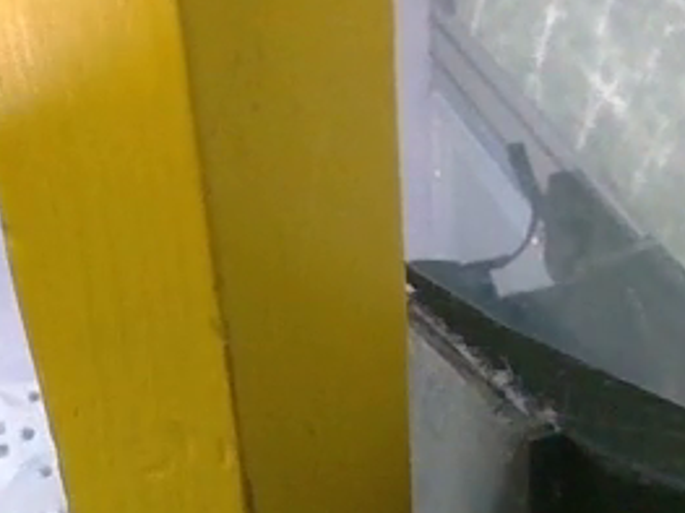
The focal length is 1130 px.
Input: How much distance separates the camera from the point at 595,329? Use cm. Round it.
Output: 66 cm
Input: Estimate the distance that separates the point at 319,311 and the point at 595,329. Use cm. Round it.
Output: 59 cm
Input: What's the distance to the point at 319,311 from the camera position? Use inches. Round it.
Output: 3 in
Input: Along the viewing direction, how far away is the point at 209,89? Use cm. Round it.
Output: 7 cm
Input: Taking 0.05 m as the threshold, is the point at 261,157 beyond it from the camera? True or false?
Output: true
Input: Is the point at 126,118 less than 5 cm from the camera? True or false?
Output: false
